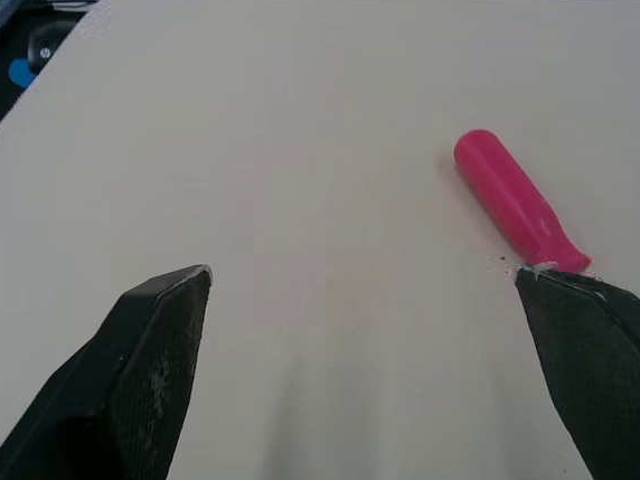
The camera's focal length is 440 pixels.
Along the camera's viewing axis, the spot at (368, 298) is 7 inches out.
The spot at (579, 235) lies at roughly 8 inches from the camera.
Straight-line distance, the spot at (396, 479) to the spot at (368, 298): 3 inches.
